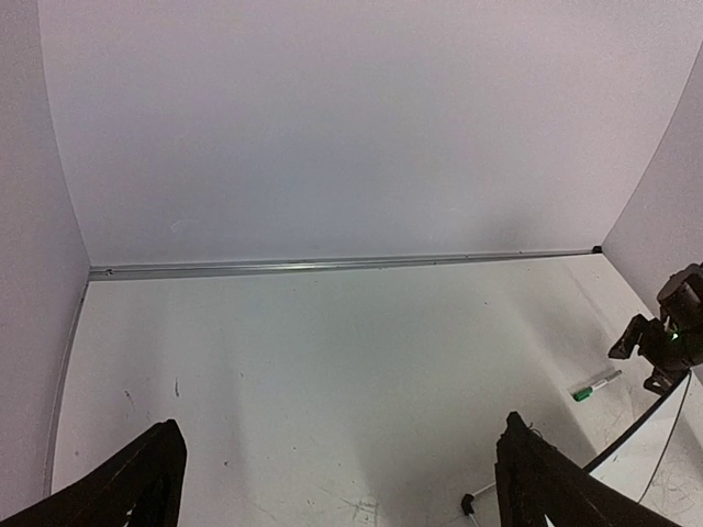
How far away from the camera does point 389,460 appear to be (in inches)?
14.93

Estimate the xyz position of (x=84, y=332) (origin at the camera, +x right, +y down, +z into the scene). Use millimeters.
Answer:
(-360, 105, 430)

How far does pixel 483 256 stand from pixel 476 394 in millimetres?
331

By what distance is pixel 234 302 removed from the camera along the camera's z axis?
523mm

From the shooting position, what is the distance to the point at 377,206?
1.934 feet

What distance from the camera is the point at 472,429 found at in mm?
420

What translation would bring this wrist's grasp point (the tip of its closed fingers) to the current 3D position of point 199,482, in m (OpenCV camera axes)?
(-0.150, 0.186, 0.231)

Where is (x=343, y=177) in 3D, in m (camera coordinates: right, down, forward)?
(0.002, -0.116, 0.539)

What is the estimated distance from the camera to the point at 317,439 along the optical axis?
388 mm

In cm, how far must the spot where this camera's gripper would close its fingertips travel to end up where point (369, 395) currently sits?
37.2

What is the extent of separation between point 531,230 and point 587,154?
0.198 metres

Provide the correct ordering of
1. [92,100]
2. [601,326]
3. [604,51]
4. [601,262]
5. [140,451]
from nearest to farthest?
[140,451] < [92,100] < [604,51] < [601,326] < [601,262]

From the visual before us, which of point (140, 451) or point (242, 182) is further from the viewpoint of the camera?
point (242, 182)

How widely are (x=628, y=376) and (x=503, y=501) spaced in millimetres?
645

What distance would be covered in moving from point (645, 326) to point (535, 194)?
1.080 feet

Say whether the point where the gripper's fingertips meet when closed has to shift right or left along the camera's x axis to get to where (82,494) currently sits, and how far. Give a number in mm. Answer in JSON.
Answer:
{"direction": "left", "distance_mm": 53}

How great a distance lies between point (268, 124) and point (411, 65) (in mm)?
203

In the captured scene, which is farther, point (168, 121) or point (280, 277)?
point (280, 277)

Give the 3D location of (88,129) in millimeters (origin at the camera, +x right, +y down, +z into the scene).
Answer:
(-334, -168, 395)

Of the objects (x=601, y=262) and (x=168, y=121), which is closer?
(x=168, y=121)

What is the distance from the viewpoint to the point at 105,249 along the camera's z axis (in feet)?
1.728

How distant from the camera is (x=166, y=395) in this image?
393mm

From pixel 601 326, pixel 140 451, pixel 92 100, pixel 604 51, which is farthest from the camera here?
pixel 601 326

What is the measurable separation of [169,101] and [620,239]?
1007 mm

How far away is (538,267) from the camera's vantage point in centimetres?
70.4

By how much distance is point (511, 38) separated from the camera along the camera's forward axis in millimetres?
430

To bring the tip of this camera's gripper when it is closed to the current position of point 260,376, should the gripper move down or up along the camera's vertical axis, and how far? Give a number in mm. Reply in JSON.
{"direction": "down", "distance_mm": 96}
